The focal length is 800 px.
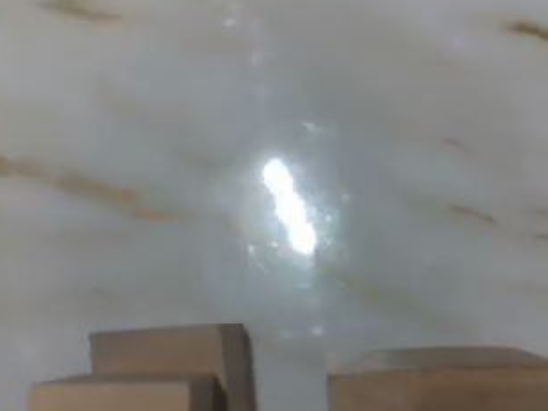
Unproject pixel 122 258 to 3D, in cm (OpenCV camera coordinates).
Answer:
(-7.7, 2.7, 41.4)

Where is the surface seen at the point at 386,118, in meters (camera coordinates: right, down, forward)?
(0.057, -0.044, 0.410)

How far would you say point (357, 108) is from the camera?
1.352 ft

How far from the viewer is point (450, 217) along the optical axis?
1.313 ft

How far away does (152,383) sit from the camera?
0.29 meters

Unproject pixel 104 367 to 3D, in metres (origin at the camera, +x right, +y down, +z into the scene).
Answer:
(-0.073, 0.069, 0.346)

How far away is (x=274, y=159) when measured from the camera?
413 mm

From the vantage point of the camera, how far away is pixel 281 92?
0.42m

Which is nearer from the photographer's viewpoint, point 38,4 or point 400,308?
point 400,308

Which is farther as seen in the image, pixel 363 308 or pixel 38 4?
pixel 38 4

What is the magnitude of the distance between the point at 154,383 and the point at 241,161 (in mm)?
156

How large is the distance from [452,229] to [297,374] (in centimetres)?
10.6

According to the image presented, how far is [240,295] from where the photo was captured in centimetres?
40.5

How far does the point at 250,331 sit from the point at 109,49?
16.4 cm

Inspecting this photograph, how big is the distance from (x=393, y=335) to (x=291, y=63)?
147mm

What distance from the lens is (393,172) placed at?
406mm

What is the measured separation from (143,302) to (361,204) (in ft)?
0.40

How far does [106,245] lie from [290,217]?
0.10 metres

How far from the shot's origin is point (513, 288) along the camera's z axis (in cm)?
39.3

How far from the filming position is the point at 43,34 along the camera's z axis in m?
0.43
